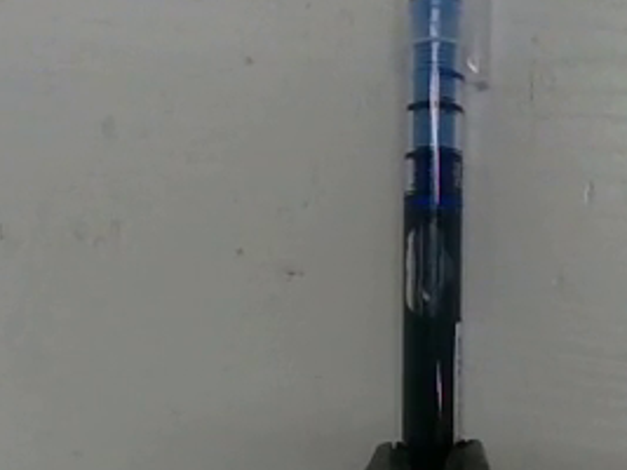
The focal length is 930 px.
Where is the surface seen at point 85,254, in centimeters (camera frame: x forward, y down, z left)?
(17.8, 0.4, 4.1)

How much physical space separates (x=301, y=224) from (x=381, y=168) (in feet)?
0.056

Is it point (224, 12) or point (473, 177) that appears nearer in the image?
point (473, 177)

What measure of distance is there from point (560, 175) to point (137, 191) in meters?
0.076

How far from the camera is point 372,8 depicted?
0.164 m

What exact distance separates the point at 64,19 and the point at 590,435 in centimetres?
12.2

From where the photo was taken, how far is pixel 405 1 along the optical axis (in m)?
0.162

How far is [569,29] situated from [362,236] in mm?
48

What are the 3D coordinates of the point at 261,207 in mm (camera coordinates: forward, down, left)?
(167, -4, 8)

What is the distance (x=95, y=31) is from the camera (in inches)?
7.21

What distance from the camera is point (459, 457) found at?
13.2cm

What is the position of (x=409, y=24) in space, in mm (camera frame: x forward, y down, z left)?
(161, -35, -17)

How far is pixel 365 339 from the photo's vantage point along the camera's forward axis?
15.7 centimetres

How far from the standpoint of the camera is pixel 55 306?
0.180 m

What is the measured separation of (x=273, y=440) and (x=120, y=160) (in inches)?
2.29

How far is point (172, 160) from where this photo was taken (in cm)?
17.4

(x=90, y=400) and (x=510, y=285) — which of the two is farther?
(x=90, y=400)

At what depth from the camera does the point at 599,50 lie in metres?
0.149

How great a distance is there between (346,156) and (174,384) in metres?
0.050

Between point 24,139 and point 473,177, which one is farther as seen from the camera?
point 24,139

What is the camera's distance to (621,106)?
0.480 ft
